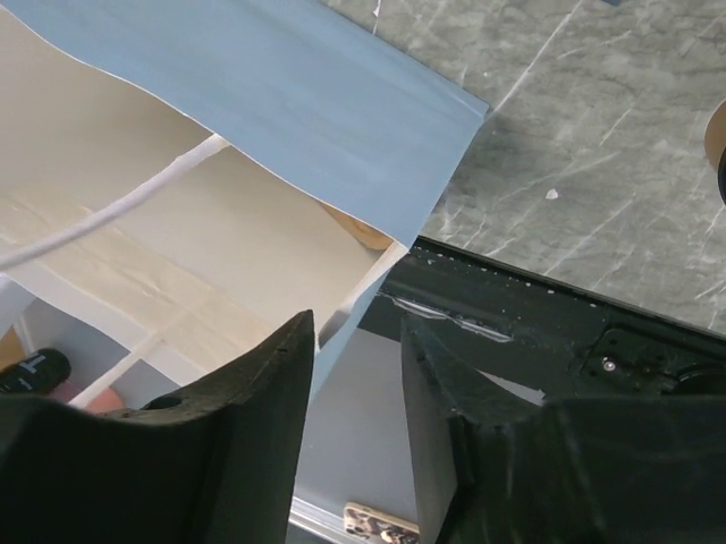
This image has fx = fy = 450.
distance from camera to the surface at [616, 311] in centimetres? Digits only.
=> 39.0
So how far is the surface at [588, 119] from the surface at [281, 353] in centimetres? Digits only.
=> 31.5
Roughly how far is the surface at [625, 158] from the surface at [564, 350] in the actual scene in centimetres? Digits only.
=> 18.4
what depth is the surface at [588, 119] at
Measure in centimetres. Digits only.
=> 32.8
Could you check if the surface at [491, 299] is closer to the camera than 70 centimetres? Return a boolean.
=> true
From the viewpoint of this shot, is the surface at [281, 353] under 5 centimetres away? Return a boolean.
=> false
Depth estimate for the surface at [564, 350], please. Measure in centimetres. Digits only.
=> 42.1
